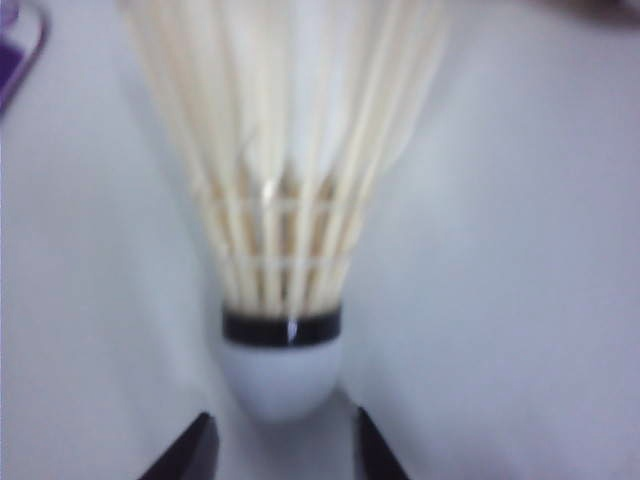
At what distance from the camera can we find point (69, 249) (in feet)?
0.441

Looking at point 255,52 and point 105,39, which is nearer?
point 255,52

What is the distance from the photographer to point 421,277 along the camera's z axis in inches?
4.29

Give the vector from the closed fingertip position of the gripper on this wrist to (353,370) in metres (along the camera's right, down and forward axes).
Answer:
(0.015, -0.007, 0.015)

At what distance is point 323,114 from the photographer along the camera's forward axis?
0.116 meters

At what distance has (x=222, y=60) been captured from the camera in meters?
0.124

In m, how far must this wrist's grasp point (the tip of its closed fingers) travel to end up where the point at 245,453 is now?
0.026

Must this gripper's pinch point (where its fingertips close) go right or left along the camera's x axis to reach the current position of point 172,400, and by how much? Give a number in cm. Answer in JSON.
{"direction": "left", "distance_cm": 3.2}

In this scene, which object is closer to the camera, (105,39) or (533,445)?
(533,445)

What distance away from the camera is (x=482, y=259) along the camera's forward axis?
106mm

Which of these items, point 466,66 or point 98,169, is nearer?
point 466,66

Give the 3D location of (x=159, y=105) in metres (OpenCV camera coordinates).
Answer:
(-0.050, -0.040, 0.134)

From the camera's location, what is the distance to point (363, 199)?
0.373 ft

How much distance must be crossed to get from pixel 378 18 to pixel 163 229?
0.269 ft

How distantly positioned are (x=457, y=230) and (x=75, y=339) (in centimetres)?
10.9

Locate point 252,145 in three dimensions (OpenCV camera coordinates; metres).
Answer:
(-0.019, -0.024, 0.115)

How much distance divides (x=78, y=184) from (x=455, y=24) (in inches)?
4.56

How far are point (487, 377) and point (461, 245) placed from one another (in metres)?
0.030

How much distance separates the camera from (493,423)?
0.101 metres

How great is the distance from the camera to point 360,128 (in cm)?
11.4

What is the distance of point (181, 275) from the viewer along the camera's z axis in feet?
0.408

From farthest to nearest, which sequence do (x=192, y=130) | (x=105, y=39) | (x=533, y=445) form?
(x=105, y=39)
(x=192, y=130)
(x=533, y=445)

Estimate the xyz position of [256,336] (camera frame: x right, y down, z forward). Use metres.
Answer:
(-0.016, 0.021, 0.099)

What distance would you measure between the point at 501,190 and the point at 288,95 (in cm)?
5.8

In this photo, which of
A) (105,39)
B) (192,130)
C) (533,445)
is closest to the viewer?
(533,445)

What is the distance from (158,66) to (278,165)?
52 mm
